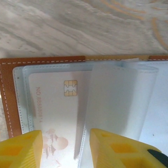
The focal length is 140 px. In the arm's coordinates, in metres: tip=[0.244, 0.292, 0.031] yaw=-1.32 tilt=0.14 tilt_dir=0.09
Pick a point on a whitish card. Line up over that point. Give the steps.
Whitish card: at (54, 105)
Going straight down, the gripper lands at: (65, 127)
Gap right in the image ≈ -0.008 m
Gap up in the image ≈ 0.018 m
Image right, in the arm's axes = (cos(yaw), sin(yaw)) = (cos(-1.32), sin(-1.32)) = (0.248, -0.969)
Image up, in the arm's axes = (-sin(yaw), cos(yaw)) = (0.969, 0.248)
Move = gap right × image right + gap up × image up = -0.008 × (0.248, -0.969) + 0.018 × (0.969, 0.248) = (0.015, 0.012) m
Goal = tip + move = (0.244, 0.292) + (0.015, 0.012) = (0.259, 0.304) m
Length of the move = √(0.015² + 0.012²) = 0.019 m
Already lined up (within 0.02 m)? 0.019 < 0.02, so yes
